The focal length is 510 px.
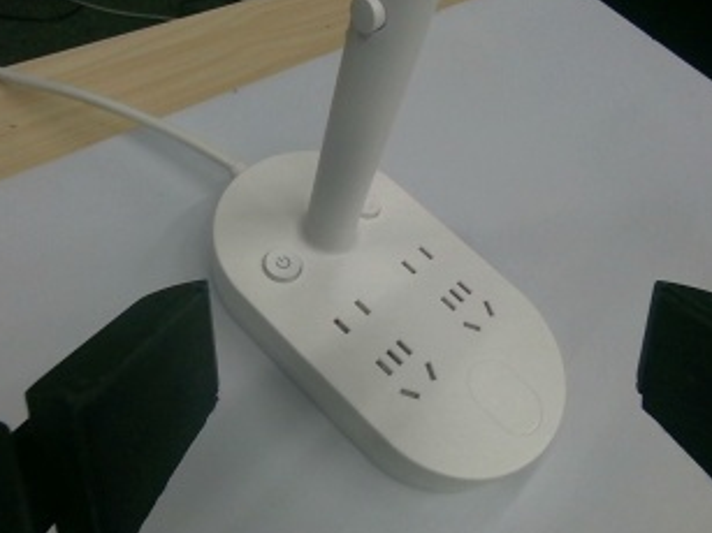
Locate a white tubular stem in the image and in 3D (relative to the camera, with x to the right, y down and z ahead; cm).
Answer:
[358,133], at (0.1, -4.4, 16.6)

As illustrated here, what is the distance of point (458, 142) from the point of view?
1.069ft

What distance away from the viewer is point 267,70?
0.35 m

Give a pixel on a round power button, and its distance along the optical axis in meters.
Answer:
(284, 265), 0.211 meters

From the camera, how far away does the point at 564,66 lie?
1.323 feet

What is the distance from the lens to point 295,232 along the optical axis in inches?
8.75

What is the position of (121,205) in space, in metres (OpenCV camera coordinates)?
(-0.112, -0.029, 0.247)

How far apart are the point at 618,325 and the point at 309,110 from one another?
0.725ft

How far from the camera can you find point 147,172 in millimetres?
260

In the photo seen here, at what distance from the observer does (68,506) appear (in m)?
0.06

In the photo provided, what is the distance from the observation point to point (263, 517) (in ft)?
0.63

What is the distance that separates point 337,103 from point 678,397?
126 millimetres

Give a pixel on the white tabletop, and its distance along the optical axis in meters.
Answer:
(641,142), 0.372 meters

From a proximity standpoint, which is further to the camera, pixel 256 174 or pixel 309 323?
pixel 256 174

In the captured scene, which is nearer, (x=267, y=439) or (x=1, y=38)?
(x=267, y=439)

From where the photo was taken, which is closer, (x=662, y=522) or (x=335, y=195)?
(x=335, y=195)

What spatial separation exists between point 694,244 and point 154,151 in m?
0.34

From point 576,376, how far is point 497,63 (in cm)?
24.9

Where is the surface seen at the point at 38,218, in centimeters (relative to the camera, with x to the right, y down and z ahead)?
(-14.4, -2.2, 23.4)

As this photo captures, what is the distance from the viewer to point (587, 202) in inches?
12.76
